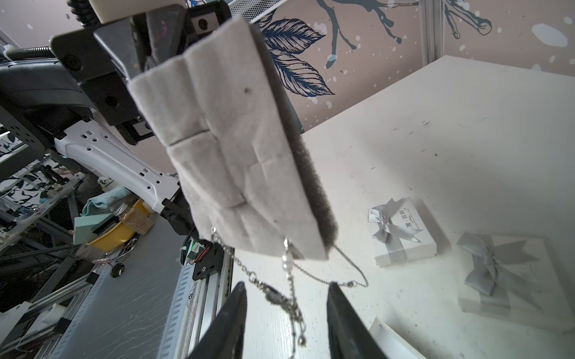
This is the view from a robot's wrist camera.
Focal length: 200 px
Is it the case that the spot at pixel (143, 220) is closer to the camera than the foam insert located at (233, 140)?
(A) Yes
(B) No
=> B
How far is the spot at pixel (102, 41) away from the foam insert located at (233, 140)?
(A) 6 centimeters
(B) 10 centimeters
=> B
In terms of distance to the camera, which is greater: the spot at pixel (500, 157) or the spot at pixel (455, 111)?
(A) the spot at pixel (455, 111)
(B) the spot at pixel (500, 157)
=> A
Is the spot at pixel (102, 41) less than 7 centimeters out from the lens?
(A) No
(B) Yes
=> A
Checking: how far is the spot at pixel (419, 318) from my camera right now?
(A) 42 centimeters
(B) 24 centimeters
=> B
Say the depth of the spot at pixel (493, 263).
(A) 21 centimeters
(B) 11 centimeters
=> A
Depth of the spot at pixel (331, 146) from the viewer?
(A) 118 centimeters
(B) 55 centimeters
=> B
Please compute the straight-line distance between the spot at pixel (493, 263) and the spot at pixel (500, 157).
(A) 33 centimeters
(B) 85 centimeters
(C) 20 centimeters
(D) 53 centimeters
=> C
